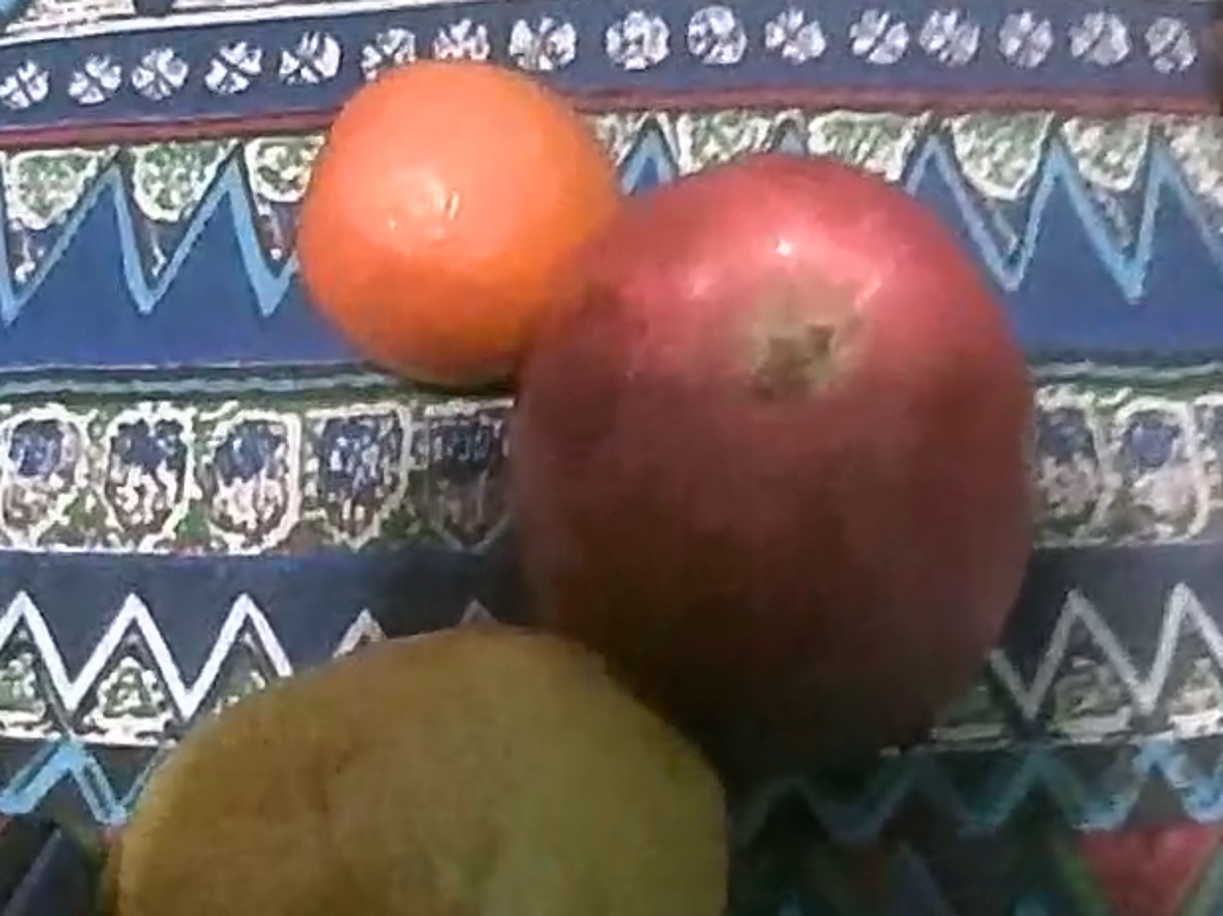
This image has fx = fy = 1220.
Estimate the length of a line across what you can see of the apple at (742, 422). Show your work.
True size ≈ 6.4 cm
Endpoints: (566, 285), (1001, 624)
Size in pixels = sqrt((1001 - 566)^2 + (624 - 285)^2) = 551 px
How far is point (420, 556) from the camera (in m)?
0.184
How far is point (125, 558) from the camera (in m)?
0.187
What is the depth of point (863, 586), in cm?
12.5
